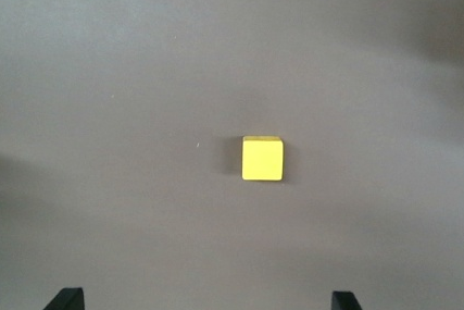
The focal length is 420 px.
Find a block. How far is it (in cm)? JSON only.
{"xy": [264, 158], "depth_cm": 51.9}
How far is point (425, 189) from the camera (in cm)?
57.2
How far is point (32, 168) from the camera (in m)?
0.579
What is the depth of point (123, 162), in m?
0.575
